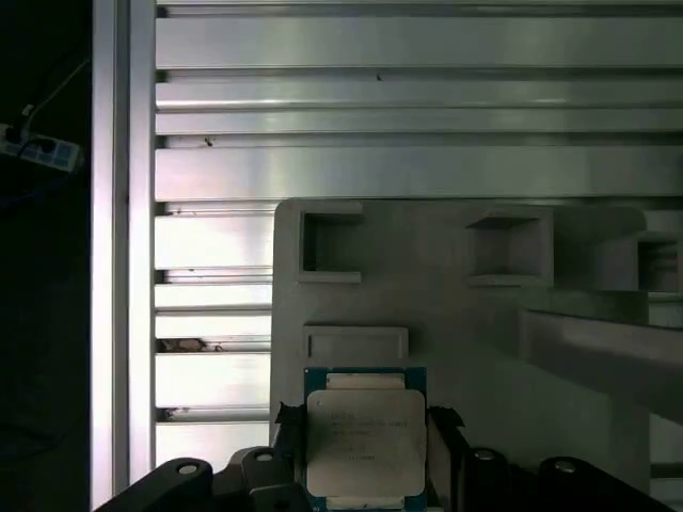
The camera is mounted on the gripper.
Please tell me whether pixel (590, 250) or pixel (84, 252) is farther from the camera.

pixel (84, 252)

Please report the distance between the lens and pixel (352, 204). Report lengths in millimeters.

204

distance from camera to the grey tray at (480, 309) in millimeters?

240

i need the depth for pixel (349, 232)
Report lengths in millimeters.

242

